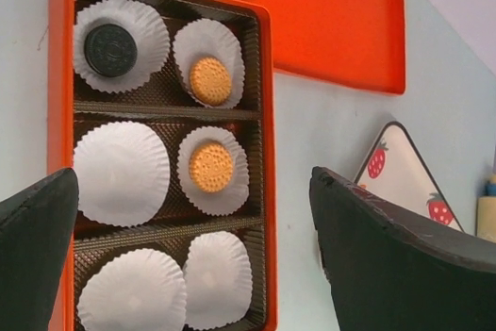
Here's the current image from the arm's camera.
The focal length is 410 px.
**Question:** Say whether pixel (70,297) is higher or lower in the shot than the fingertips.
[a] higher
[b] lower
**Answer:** b

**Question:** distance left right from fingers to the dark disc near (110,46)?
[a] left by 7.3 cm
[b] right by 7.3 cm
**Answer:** a

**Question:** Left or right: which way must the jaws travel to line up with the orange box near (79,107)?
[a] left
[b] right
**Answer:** a

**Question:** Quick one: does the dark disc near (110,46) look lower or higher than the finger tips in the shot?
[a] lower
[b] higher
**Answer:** b

